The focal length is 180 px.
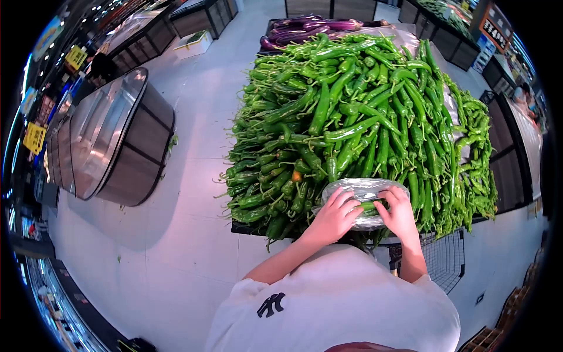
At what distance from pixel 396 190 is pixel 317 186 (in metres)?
0.234

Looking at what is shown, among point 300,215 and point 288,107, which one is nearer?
point 288,107

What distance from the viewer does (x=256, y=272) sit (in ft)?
1.306

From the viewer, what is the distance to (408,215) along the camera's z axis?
334 millimetres

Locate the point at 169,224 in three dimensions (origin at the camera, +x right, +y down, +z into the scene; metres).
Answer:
(-1.121, 0.510, 1.541)

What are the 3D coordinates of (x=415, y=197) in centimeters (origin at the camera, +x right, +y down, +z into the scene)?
(44.5, 7.7, 46.4)

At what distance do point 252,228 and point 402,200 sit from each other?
0.491 m

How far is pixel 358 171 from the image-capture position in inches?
20.79

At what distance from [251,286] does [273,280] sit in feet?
0.179

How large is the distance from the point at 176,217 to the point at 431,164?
1.942 meters

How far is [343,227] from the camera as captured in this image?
14.60 inches

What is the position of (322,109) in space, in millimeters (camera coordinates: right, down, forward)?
(124, -185, 484)

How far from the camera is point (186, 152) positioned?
186.5cm

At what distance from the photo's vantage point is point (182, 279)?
1410 millimetres

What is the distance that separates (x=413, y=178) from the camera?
0.474 meters

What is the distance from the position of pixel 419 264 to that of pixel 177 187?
1.971m

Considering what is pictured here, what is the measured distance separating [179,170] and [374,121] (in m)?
1.890

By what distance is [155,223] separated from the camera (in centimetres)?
155.9

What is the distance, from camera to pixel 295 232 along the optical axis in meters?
0.584

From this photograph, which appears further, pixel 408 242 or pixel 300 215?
pixel 300 215
